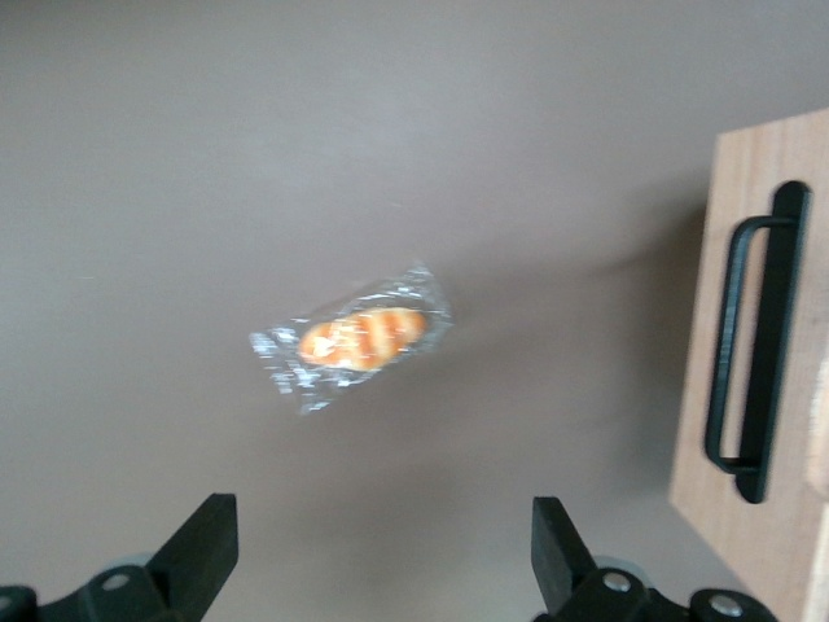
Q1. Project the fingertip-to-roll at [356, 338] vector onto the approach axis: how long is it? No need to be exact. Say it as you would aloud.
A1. thirty-five centimetres

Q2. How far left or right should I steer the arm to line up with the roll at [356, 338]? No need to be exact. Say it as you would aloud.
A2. left: five centimetres

